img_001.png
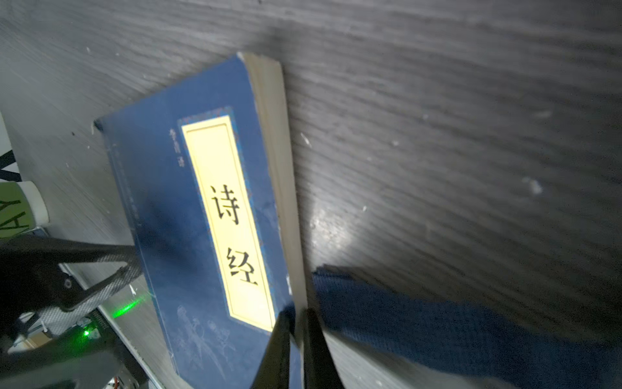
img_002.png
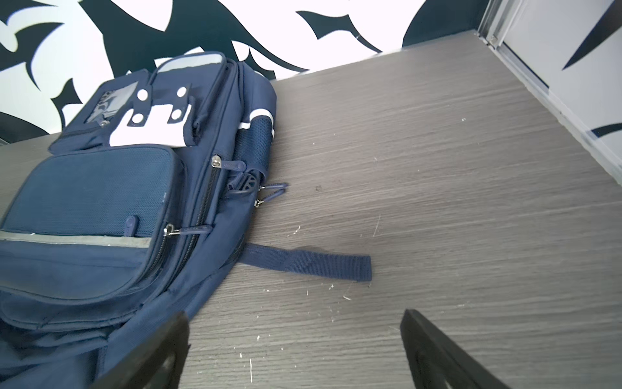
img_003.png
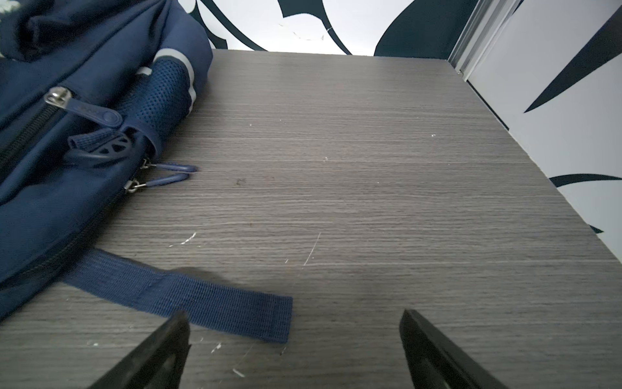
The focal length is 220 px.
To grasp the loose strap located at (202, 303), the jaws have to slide left.
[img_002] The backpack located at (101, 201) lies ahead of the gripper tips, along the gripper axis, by 14.9 centimeters.
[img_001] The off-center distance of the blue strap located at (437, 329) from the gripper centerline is 4.3 centimeters right.
